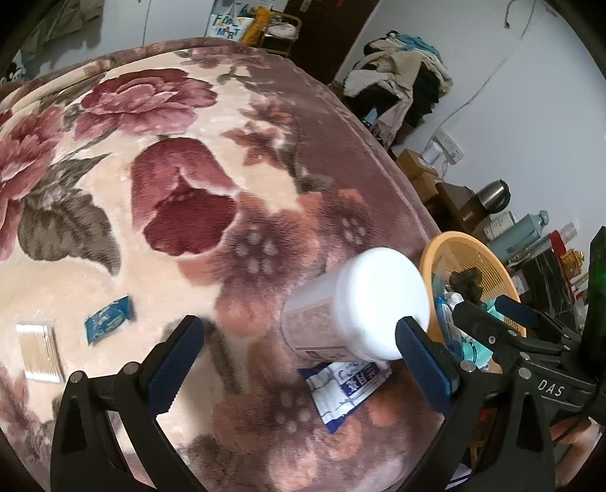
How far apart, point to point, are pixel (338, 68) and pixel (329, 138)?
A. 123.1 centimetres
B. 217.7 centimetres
B
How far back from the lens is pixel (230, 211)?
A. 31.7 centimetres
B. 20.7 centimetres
A
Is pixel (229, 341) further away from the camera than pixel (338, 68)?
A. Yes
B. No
B
